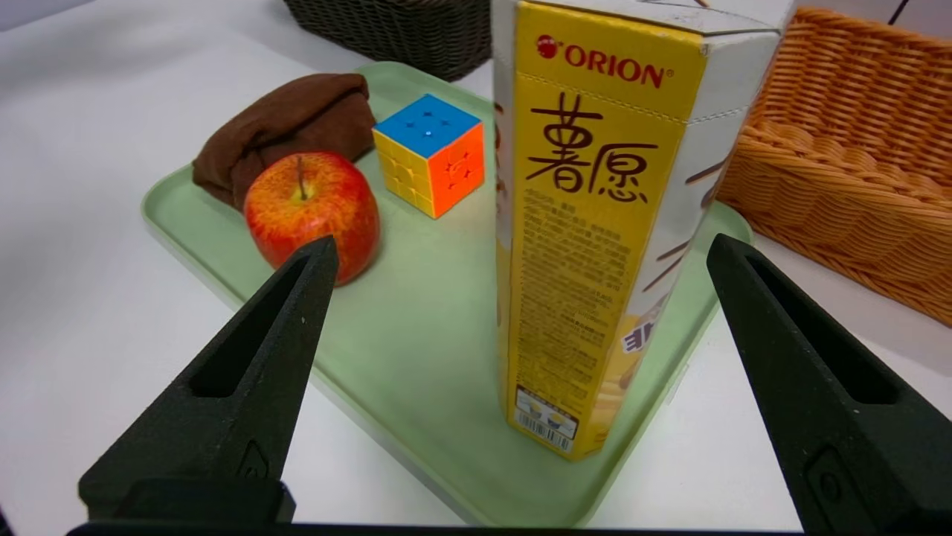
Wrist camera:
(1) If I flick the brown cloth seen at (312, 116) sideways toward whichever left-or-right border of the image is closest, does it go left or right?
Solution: left
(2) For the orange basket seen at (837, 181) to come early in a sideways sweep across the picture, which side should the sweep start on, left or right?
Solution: right
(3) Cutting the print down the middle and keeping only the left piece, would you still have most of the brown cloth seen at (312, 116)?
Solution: yes
